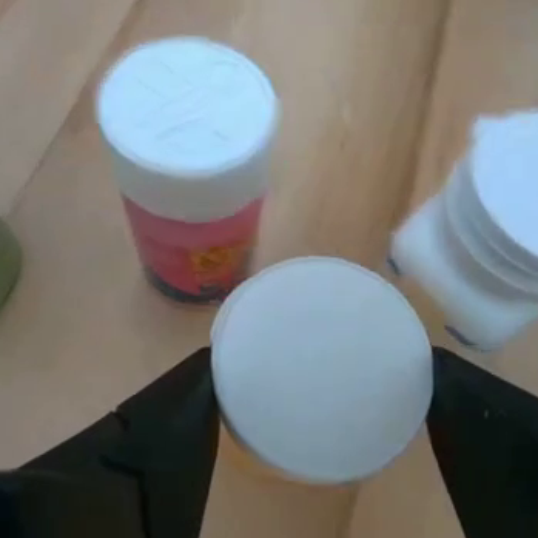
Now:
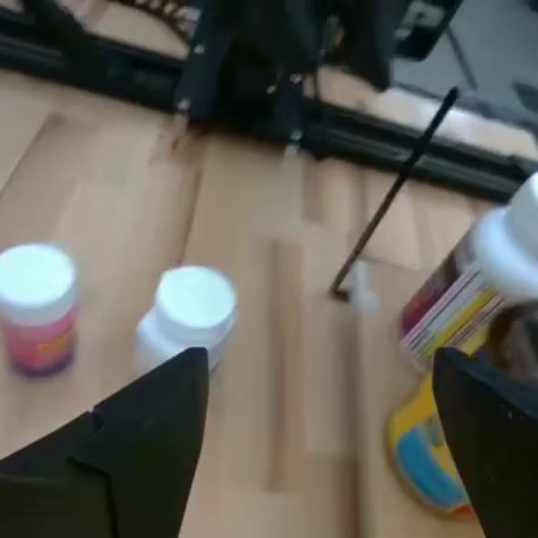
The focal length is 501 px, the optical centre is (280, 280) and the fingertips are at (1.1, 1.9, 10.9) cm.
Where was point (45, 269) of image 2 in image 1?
[223, 94]
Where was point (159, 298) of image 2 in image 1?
[464, 181]
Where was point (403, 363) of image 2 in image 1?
out of view
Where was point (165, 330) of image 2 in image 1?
[462, 256]
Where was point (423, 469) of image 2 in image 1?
out of view
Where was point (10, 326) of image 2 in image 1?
[144, 216]
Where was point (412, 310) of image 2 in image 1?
out of view
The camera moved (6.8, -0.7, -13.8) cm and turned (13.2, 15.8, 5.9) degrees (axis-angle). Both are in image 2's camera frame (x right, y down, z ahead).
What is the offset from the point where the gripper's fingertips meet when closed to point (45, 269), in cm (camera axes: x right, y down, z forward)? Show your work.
Same point in image 1: (223, 94)
Lens distortion: small
With the camera's turn undone = (223, 94) rotated by (-13.2, -15.8, -5.9) degrees = (68, 223)
Parallax in y = 223 − 269 = -46 px
Pixels from centre = 223 − 280 = -57 px
Depth = (focal length × move down − pixels from centre × move ahead) / parallax = (501 × (-0.7) − (-57) × (-13.8)) / (-46) = (-350.7 − 786.6) / (-46) = -1137.3 / (-46) = 24.7 cm
Right of the camera = (x − centre x) × depth / focal length = (45 − 280) × 24.7 / 501 = -11.6 cm
Down from the camera = (y − centre y) × depth / focal length = (269 − 280) × 24.7 / 501 = -0.5 cm
Offset = (right, down, depth) − fingertips = (-11.6, -0.5, 24.7) − (1.1, 1.9, 10.9) = (-12.7, -2.4, 13.8) cm
Between the fingers? no
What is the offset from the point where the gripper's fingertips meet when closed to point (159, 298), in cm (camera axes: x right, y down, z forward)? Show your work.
Same point in image 1: (464, 181)
Lens distortion: small
With the camera's turn undone = (464, 181) rotated by (-13.2, -15.8, -5.9) degrees = (311, 290)
Parallax in x = 311 − 159 = 152 px
Pixels from centre = 311 − 280 = 31 px
Depth = (focal length × move right − pixels from centre × move ahead) / parallax = (501 × 6.8 − 31 × (-13.8)) / 152 = (3406.8 − (-427.8)) / 152 = 3834.6 / 152 = 25.2 cm
Right of the camera = (x − centre x) × depth / focal length = (159 − 280) × 25.2 / 501 = -6.1 cm
Down from the camera = (y − centre y) × depth / focal length = (298 − 280) × 25.2 / 501 = 0.9 cm
Offset = (right, down, depth) − fingertips = (-6.1, 0.9, 25.2) − (1.1, 1.9, 10.9) = (-7.2, -1.0, 14.3) cm
Between the fingers? no
